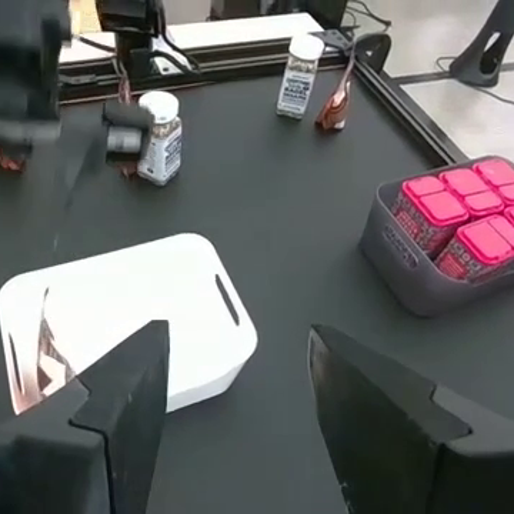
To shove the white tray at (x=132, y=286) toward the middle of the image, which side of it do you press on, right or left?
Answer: Left
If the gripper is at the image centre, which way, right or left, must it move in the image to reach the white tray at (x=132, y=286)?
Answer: Left
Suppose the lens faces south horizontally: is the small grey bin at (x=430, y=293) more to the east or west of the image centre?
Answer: West
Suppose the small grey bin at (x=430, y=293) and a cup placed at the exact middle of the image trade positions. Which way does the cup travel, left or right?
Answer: Right
